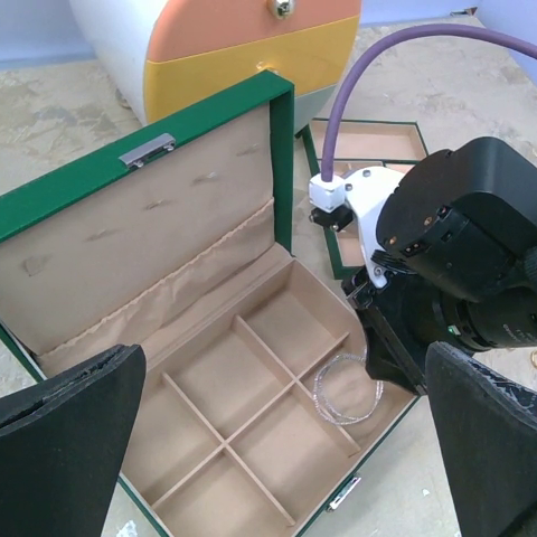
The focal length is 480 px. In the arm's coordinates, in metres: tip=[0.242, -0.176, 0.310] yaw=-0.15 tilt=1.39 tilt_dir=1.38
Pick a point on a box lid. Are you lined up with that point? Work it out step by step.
Box lid: at (48, 256)
Spot straight below the gripper: (220, 486)
Error right in the picture: about -0.114 m
Error up in the picture: about 0.086 m
Picture right, in the arm's axes = (cos(yaw), sin(yaw)) = (cos(-0.15), sin(-0.15)) = (0.989, -0.149)
Picture up, in the arm's axes = (-sin(yaw), cos(yaw)) = (0.149, 0.989)
Move = error right * picture right + error up * picture up = -0.114 * (0.989, -0.149) + 0.086 * (0.149, 0.989) = (-0.100, 0.102) m
New position = tip + move = (0.242, -0.176) + (-0.100, 0.102) = (0.142, -0.074) m
Distance to move = sqrt((-0.100)^2 + 0.102^2) = 0.143 m
Lined up (within 0.02 m)? 0.143 >= 0.02, so no
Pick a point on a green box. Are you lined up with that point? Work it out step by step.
Green box: at (128, 252)
Spot straight below the gripper: (220, 486)
Error right in the picture: about -0.080 m
Error up in the picture: about 0.115 m
Picture right, in the arm's axes = (cos(yaw), sin(yaw)) = (cos(-0.15), sin(-0.15)) = (0.989, -0.149)
Picture up, in the arm's axes = (-sin(yaw), cos(yaw)) = (0.149, 0.989)
Move = error right * picture right + error up * picture up = -0.080 * (0.989, -0.149) + 0.115 * (0.149, 0.989) = (-0.062, 0.126) m
New position = tip + move = (0.242, -0.176) + (-0.062, 0.126) = (0.180, -0.050) m
Distance to move = sqrt((-0.062)^2 + 0.126^2) = 0.140 m
Lined up (within 0.02 m)? 0.140 >= 0.02, so no
